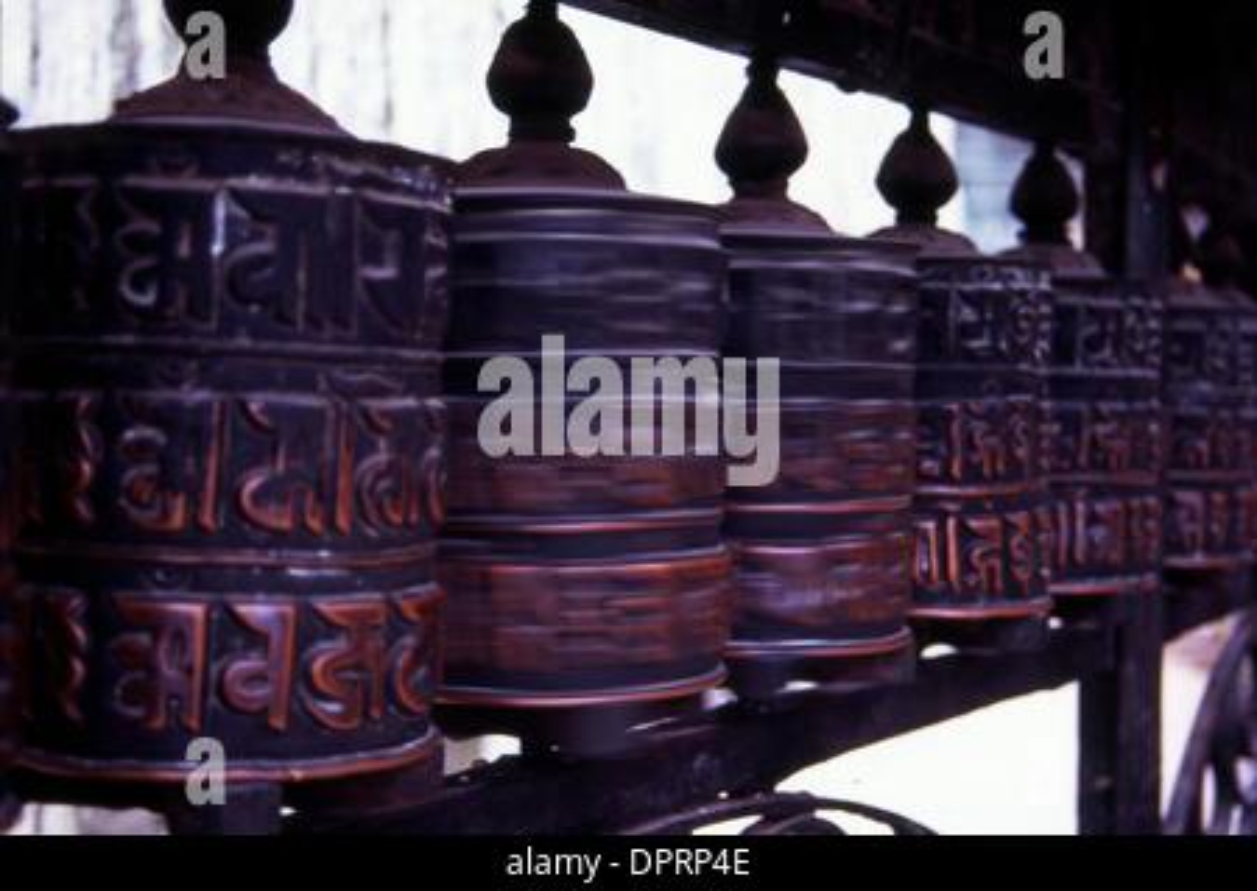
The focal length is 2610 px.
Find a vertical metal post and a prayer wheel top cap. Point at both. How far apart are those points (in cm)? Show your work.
Vertical metal post: pixel (1141, 618), depth ≈ 252.1 cm
Prayer wheel top cap: pixel (763, 157), depth ≈ 179.3 cm
Offset across the image ≈ 54.4 cm
Depth offset = 252.1 - 179.3 = 72.8 cm
Total distance = sqrt(offset across the image^2 + depth offset^2) = sqrt(54.4^2 + 72.8^2) = 90.9 cm
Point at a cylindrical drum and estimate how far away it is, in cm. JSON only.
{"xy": [227, 453], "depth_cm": 130.8}
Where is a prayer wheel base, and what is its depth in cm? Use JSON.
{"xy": [247, 791], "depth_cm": 132.1}
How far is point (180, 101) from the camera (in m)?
1.355
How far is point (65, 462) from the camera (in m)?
1.312
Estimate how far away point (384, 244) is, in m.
1.351
